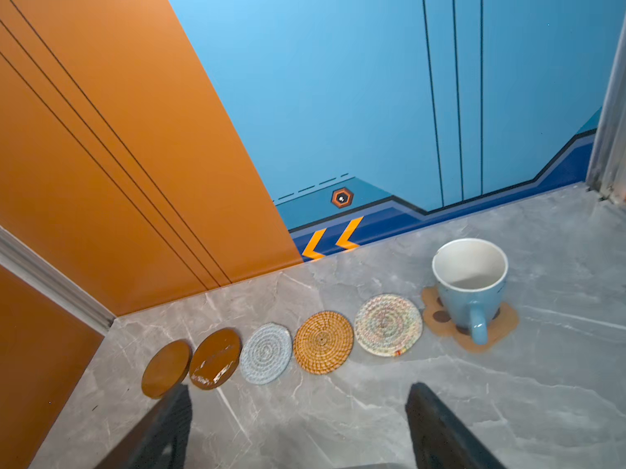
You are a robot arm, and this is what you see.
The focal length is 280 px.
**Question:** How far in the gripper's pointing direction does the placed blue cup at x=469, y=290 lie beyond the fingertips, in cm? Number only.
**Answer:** 19.8

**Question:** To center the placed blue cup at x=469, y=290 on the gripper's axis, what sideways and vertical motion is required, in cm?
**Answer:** 19.6 right / 10.7 down

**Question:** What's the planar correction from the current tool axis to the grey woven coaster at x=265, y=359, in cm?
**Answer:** 6.2 left / 31.1 down

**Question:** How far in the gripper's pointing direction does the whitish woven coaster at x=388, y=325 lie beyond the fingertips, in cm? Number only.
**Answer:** 27.7

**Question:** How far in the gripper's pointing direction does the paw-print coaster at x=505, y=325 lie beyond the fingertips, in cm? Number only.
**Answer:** 22.6

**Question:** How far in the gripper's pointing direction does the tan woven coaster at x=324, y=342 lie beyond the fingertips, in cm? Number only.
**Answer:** 28.6

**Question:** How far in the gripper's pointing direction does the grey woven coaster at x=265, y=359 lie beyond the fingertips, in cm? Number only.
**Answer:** 28.7

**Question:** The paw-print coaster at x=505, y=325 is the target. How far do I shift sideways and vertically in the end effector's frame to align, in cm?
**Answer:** 28.2 right / 18.4 down

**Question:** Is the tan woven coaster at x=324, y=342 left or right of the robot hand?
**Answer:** right

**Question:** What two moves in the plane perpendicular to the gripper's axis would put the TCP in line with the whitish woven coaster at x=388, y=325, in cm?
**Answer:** 14.0 right / 23.0 down

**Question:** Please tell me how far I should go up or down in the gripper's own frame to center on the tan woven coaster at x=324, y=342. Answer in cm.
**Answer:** 27.1 down

